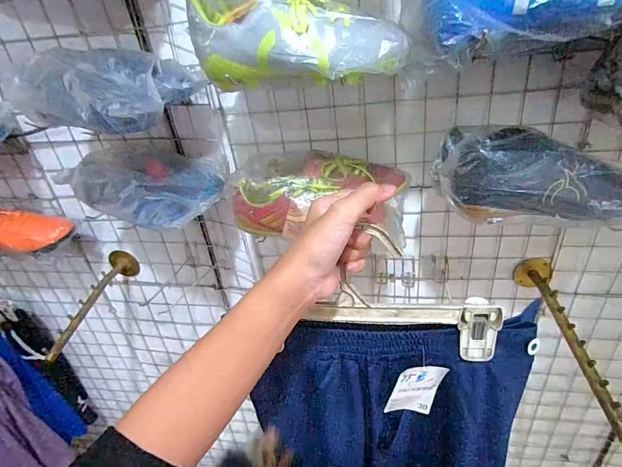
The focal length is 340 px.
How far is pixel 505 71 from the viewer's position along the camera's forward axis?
477 mm

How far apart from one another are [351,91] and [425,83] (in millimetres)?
116

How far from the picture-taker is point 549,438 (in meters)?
0.879

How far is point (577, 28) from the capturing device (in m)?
0.307

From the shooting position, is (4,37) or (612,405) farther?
(4,37)

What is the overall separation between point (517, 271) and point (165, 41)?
75.9cm

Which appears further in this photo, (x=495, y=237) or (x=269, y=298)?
(x=495, y=237)

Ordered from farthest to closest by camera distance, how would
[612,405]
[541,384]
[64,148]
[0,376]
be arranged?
[0,376], [541,384], [64,148], [612,405]

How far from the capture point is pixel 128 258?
84.8 cm

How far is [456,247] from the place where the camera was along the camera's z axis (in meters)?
0.649

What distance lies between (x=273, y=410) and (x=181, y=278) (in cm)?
53.6

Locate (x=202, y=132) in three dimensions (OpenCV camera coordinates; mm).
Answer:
(-192, -181, 613)

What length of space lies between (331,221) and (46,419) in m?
1.205

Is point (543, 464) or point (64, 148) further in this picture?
point (543, 464)

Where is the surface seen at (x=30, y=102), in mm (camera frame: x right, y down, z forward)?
(-373, -175, 471)

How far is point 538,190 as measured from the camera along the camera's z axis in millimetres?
384

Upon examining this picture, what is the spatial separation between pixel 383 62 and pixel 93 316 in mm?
1022

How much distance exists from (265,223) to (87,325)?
0.812 metres

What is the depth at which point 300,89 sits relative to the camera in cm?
55.1

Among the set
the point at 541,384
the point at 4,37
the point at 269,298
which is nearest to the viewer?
the point at 269,298

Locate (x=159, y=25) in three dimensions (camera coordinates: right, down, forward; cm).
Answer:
(-23.7, -32.8, 53.8)

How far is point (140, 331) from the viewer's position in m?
0.985

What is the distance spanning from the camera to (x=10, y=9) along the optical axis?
0.578 meters
